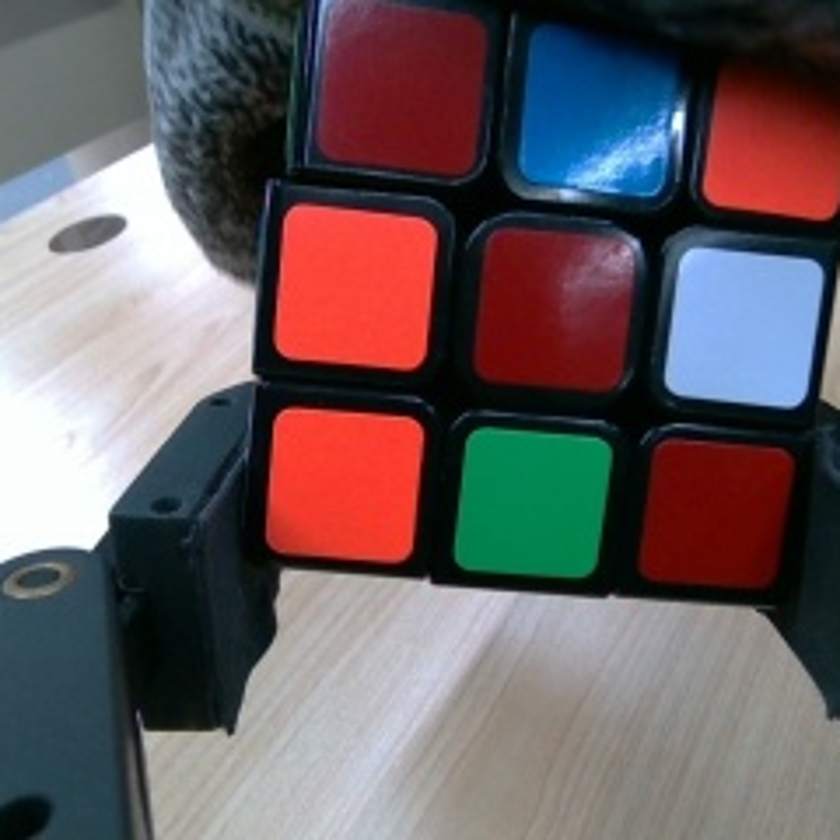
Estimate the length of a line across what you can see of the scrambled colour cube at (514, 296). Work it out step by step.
Real span ≈ 6.1 cm
Edges: (259, 268), (823, 332)
Apparent span = sqrt((823 - 259)^2 + (332 - 268)^2) = 568 px
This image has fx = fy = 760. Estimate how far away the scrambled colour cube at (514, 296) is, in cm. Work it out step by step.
Depth = focal length * real span / apparent span = 760 * 6.1 / 568 = 8.2 cm
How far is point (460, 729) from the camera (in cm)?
19.4
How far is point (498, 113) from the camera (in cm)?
7.7
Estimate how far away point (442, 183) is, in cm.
7.8
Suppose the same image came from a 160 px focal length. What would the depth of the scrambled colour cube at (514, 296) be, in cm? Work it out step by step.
Depth = focal length * real span / apparent span = 160 * 6.1 / 568 = 1.7 cm
